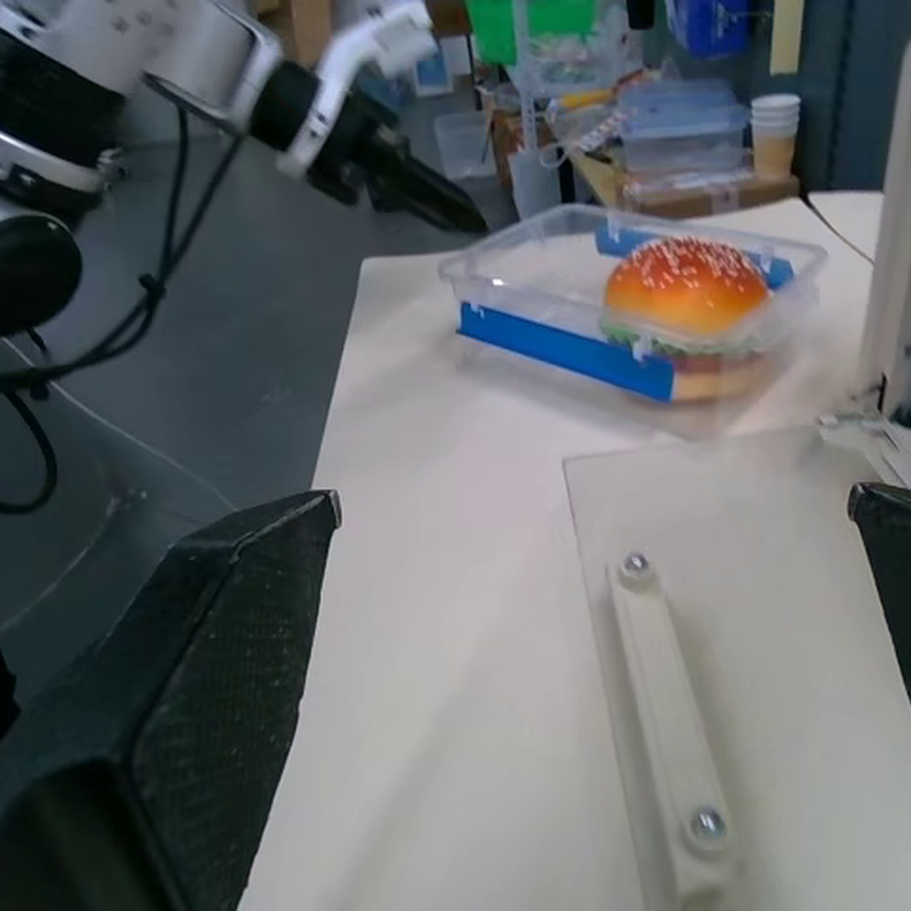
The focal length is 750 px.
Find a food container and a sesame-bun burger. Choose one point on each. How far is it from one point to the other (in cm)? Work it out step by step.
Food container: pixel (528, 321), depth ≈ 40.9 cm
Sesame-bun burger: pixel (687, 285), depth ≈ 38.8 cm
Difference across the image ≈ 8.5 cm
Depth difference = 40.9 - 38.8 = 2.1 cm
Distance = sqrt(difference across the image^2 + depth difference^2) = sqrt(8.5^2 + 2.1^2) = 8.8 cm
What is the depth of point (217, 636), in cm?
6.7
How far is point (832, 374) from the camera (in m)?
0.427
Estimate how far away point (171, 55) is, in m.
0.351
